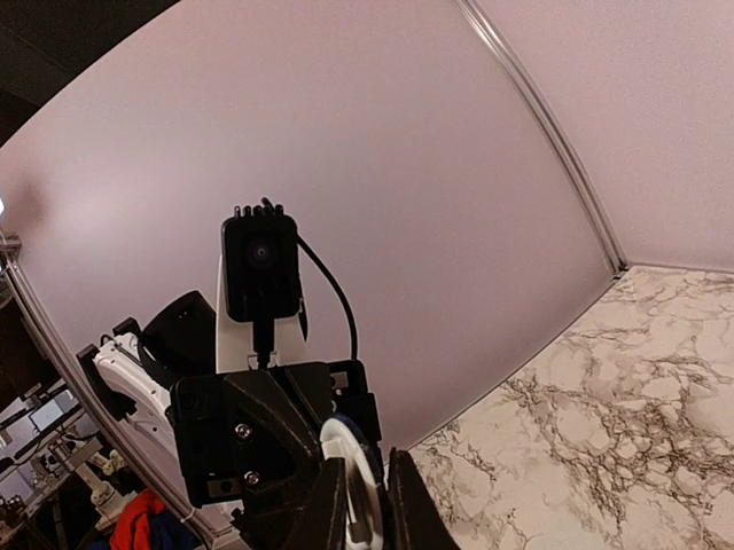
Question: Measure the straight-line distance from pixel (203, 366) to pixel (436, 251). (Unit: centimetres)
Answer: 51.2 cm

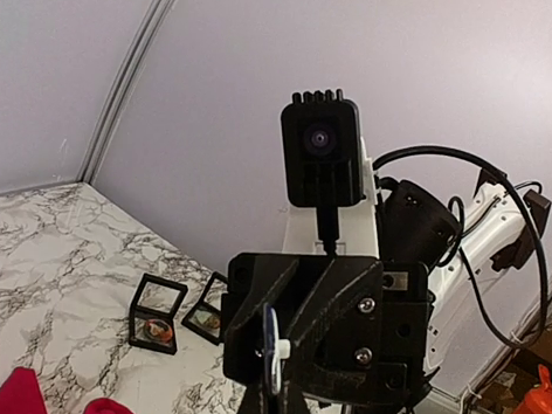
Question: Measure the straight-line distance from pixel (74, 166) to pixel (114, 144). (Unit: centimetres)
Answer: 10.8 cm

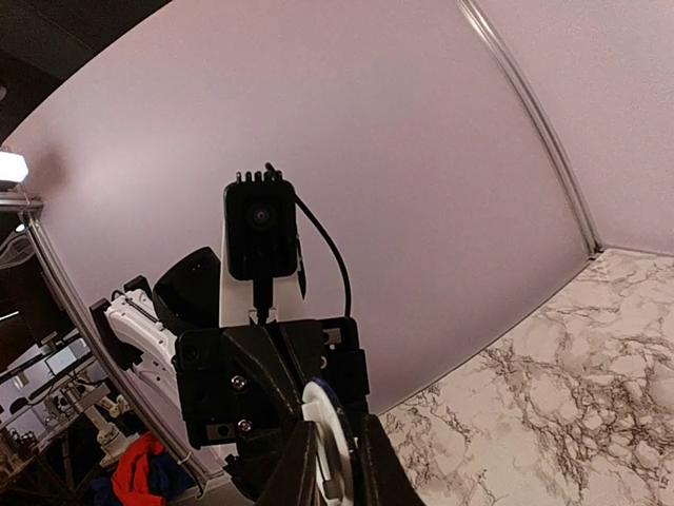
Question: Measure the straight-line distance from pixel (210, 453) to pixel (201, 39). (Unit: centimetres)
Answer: 85.5 cm

